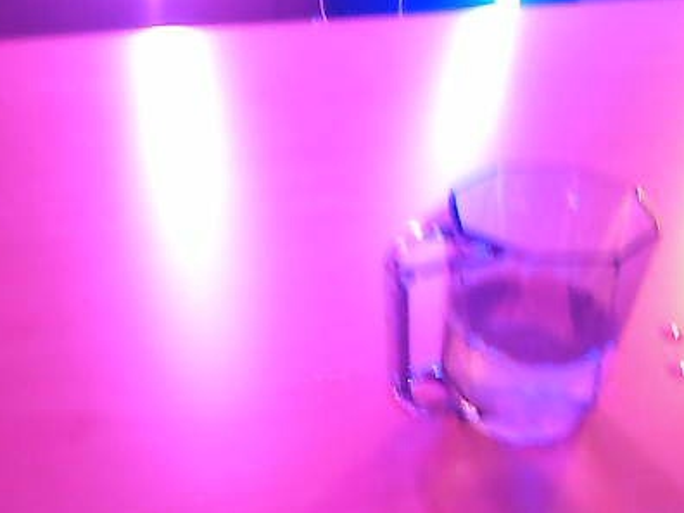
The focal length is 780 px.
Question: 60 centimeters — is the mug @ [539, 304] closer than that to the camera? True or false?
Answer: True

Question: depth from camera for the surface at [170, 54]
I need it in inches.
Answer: Looks like 31.7 inches.

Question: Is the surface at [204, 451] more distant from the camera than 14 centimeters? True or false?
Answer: True

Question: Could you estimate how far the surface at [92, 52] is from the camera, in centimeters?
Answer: 80.6 centimeters, roughly.

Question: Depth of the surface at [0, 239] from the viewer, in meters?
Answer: 0.490 meters.

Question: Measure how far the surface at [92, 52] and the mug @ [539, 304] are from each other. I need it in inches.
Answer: 25.6 inches

